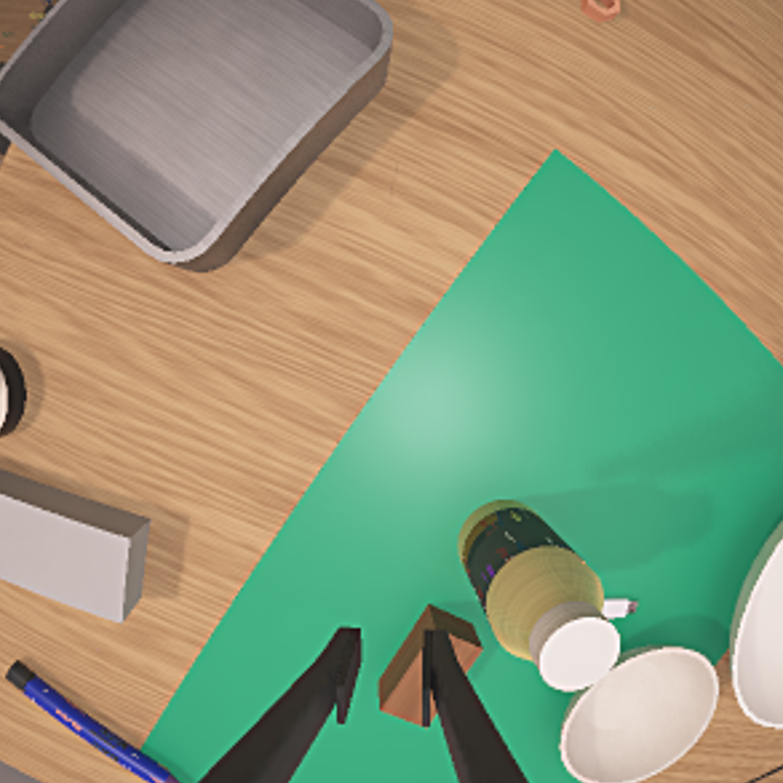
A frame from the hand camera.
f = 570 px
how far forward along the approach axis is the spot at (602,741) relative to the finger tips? 16.2 centimetres
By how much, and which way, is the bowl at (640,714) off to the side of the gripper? 14.6 centimetres right
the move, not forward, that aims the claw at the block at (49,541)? 17.6 centimetres left and 0.1 centimetres up
